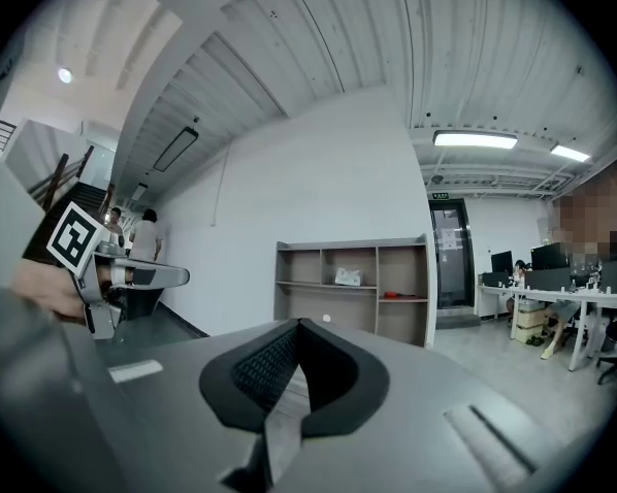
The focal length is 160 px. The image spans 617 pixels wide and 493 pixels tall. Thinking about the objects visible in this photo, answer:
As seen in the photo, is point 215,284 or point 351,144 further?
point 215,284

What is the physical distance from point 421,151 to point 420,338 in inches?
98.30

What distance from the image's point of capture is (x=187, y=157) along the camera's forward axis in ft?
6.556

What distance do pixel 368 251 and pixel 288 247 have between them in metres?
0.548

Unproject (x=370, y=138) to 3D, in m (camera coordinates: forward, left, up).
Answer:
(1.013, -0.484, 0.823)

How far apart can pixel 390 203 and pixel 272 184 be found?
97.3 cm

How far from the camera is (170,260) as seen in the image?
2009 mm

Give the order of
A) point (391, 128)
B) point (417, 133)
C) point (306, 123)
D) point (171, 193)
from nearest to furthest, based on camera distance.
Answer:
point (391, 128) < point (306, 123) < point (417, 133) < point (171, 193)

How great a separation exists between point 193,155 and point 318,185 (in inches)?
94.55

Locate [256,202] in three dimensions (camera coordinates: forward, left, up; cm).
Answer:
(136.1, 47.8, 40.5)

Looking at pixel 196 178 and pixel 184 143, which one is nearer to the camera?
pixel 184 143

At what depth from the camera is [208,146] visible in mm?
1899

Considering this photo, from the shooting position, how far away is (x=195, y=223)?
1.790 m

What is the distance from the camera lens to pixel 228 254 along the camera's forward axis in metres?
1.408

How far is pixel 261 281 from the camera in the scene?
1203mm

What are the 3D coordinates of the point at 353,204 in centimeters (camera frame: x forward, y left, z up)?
(100.1, -30.0, 27.8)

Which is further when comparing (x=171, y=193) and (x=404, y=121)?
(x=171, y=193)

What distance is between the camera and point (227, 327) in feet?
4.225

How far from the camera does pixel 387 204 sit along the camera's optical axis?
0.914 m

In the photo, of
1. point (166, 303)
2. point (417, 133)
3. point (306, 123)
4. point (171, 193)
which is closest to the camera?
point (306, 123)

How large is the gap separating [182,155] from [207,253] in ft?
6.254

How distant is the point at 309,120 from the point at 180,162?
2.428 m

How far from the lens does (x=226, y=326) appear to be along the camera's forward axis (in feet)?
4.251
